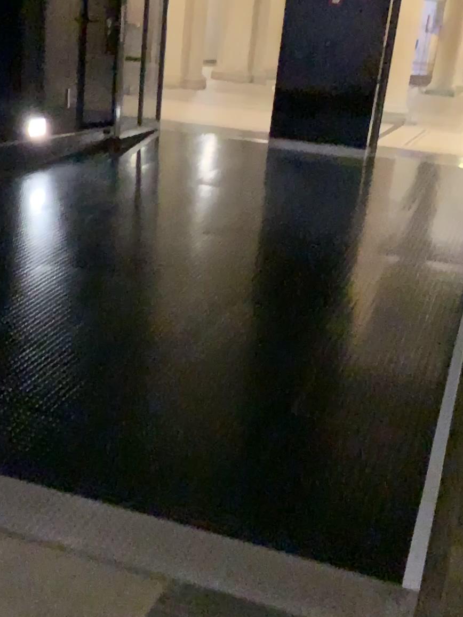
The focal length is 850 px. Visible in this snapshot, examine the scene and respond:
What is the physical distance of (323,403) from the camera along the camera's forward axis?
361 cm

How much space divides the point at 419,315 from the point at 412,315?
0.05m

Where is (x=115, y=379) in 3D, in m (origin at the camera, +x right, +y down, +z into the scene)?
(-0.49, 0.30, 3.59)

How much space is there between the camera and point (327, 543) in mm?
2669

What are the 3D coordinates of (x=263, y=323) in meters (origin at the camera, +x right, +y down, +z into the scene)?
(0.16, 0.08, 4.31)

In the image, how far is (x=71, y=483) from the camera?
2854 mm

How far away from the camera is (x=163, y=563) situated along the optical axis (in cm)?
249

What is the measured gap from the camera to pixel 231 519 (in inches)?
108

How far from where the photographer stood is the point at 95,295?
174 inches

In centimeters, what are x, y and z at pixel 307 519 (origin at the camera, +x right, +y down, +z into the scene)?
(25, 70, 278)

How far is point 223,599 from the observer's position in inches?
93.0

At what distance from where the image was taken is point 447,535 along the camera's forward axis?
2.85 m

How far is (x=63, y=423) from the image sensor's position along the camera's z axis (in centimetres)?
323
